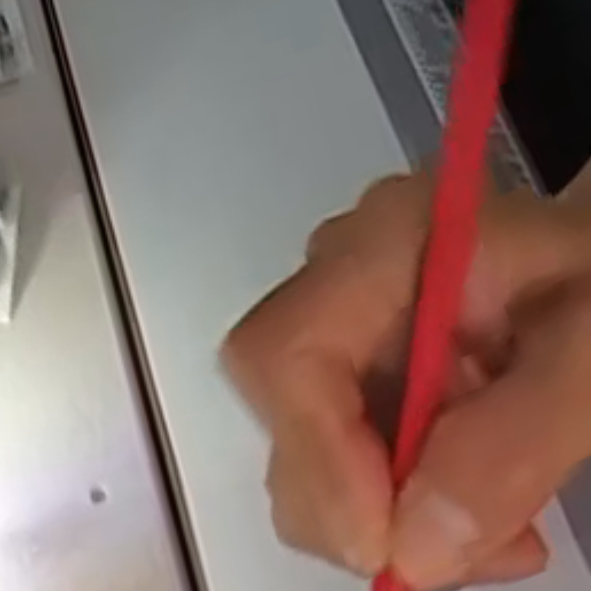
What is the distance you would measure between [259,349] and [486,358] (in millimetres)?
43

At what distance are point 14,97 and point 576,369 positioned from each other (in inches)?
7.41

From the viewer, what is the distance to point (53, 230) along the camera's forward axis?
320mm

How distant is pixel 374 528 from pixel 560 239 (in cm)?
6.1

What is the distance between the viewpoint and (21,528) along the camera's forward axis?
28.3 centimetres

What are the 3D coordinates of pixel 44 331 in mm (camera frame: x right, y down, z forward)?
(-60, 8, 308)

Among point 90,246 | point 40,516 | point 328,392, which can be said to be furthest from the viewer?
point 90,246

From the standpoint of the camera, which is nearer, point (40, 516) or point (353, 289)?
point (353, 289)

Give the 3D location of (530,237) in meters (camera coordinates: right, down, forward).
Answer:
(0.042, -0.011, 0.231)

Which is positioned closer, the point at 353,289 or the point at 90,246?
the point at 353,289

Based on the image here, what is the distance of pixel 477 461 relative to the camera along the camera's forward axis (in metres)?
0.213

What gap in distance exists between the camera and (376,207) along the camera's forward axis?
9.12 inches

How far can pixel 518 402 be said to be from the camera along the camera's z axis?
0.705 ft

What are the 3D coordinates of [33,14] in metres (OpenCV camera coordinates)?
(-0.073, -0.078, 0.352)

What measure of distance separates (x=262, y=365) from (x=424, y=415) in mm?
29

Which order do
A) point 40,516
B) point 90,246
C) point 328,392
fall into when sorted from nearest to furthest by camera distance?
point 328,392
point 40,516
point 90,246

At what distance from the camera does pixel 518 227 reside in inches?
9.10

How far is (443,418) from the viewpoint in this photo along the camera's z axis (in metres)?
0.218

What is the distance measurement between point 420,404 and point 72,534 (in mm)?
99

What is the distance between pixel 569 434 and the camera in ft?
0.700

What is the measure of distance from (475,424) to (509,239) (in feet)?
0.117

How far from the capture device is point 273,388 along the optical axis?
0.706ft

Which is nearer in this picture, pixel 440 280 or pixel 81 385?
pixel 440 280
